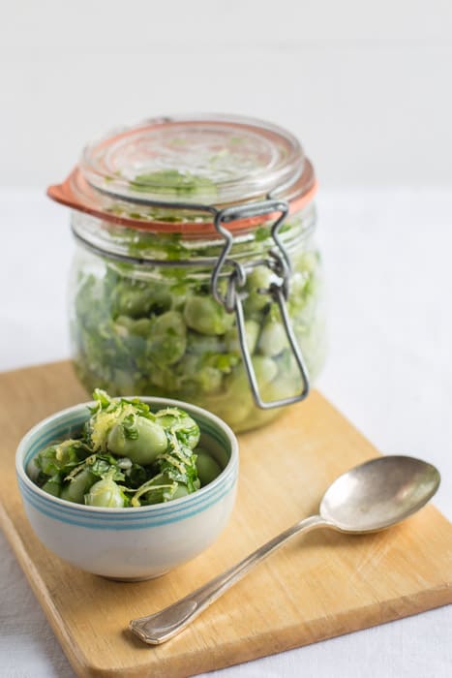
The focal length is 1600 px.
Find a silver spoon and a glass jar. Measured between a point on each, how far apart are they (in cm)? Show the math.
Silver spoon: pixel (339, 511), depth ≈ 64.4 cm
Glass jar: pixel (196, 264), depth ≈ 66.4 cm
Offset across the image ≈ 11.5 cm
Depth offset = 66.4 - 64.4 = 2.0 cm
Distance = √(offset across the image² + depth offset²) = √(11.5² + 2.0²) = 11.7 cm
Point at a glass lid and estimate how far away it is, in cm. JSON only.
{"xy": [193, 161], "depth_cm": 69.9}
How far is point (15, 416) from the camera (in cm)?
73.2
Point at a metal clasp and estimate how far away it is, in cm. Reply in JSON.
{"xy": [274, 289], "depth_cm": 66.9}
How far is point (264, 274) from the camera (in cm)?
67.3
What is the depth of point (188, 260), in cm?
66.3
